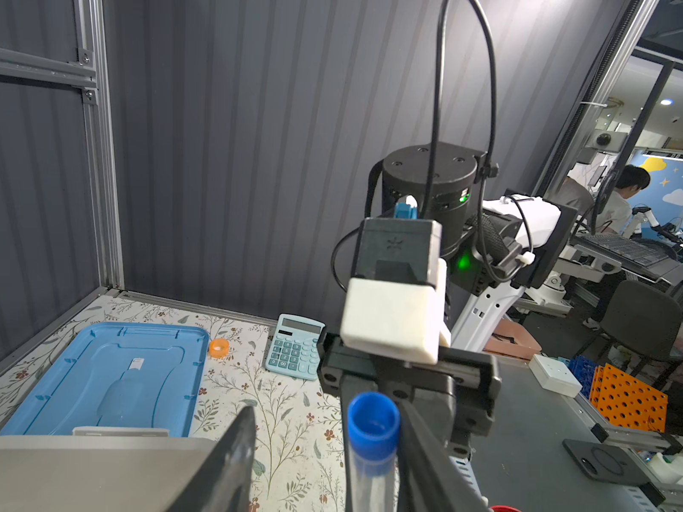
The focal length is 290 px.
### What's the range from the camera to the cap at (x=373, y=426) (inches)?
I'd say 3.7 in.

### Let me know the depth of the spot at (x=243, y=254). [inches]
Somewhere near 29.0 in.

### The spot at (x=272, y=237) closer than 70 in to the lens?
yes

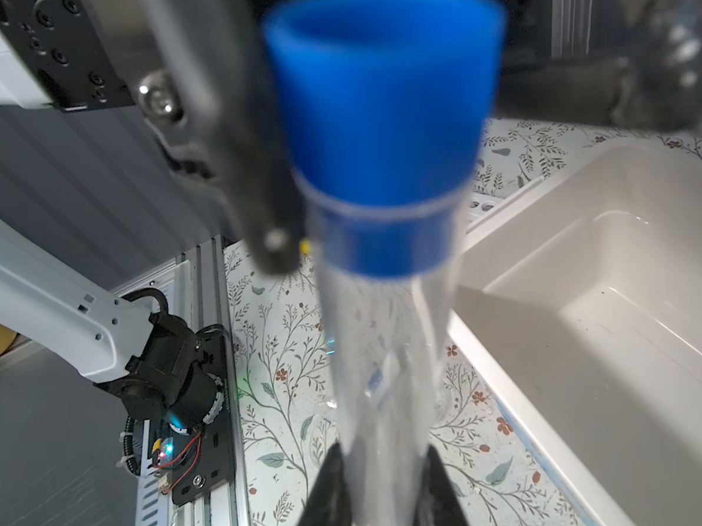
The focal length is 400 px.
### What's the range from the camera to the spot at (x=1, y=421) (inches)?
I'd say 25.4 in.

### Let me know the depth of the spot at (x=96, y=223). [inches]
Somewhere near 26.6 in.

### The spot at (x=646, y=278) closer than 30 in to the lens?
yes

